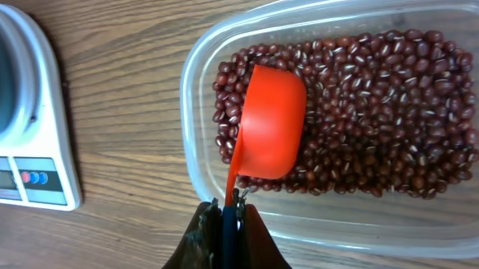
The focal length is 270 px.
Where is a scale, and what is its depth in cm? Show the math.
Pixel: (25, 167)
Edge pixels: (28, 15), (28, 206)
Apparent size = 206 - 15 = 191 px
Actual size ~ 20.8 cm
Depth = focal length * actual size / apparent size = 270 * 20.8 / 191 = 29.4 cm
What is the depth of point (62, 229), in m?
0.310
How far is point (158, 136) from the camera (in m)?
0.244
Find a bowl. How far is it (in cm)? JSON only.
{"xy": [396, 224], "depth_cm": 18.3}
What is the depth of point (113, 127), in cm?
26.2
